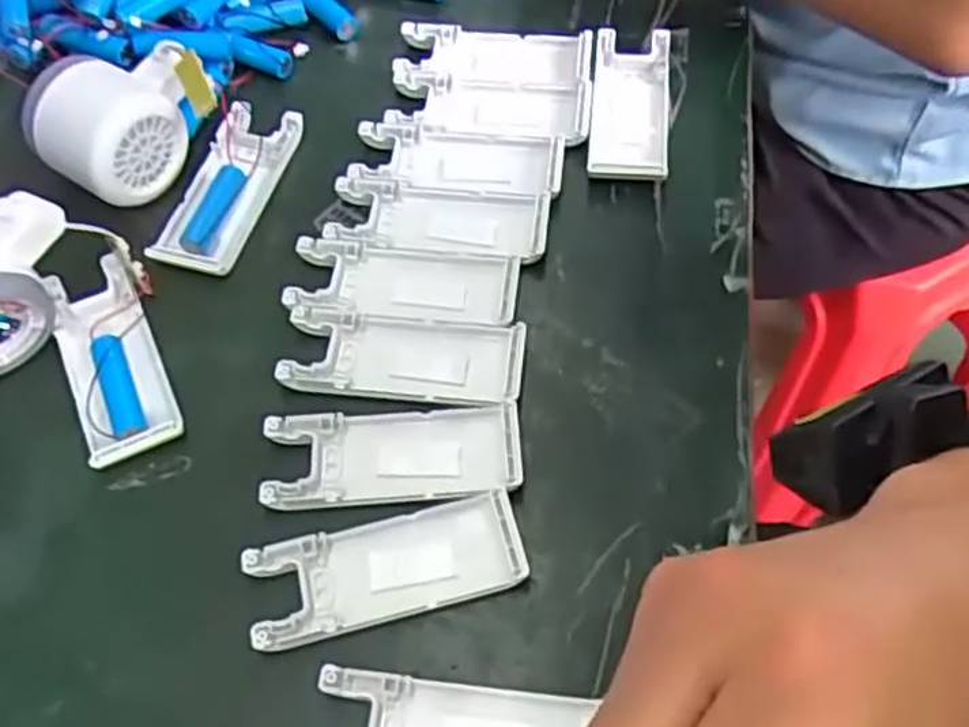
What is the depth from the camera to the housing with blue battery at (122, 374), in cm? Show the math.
Edge pixels: (53, 275), (120, 462)
Actual size across the view ≈ 8.7 cm
Apparent size = √((120 − 53)² + (462 − 275)²) = 199 px
Focal length ≈ 910 px
Depth = focal length × actual size / apparent size = 910 × 8.7 / 199 = 39.8 cm
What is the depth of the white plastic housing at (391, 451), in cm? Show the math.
Edge pixels: (259, 484), (523, 468)
Actual size across the view ≈ 10.9 cm
Apparent size = √((523 − 259)² + (484 − 468)²) = 264 px
Depth = focal length × actual size / apparent size = 910 × 10.9 / 264 = 37.6 cm
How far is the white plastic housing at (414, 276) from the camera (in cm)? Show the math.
Edge pixels: (284, 289), (515, 308)
Actual size across the view ≈ 10.6 cm
Apparent size = √((515 − 284)² + (308 − 289)²) = 232 px
Depth = focal length × actual size / apparent size = 910 × 10.6 / 232 = 41.6 cm
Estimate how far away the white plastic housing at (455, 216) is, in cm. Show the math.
Edge pixels: (337, 193), (549, 215)
Actual size across the view ≈ 10.1 cm
Apparent size = √((549 − 337)² + (215 − 193)²) = 213 px
Depth = focal length × actual size / apparent size = 910 × 10.1 / 213 = 43.2 cm
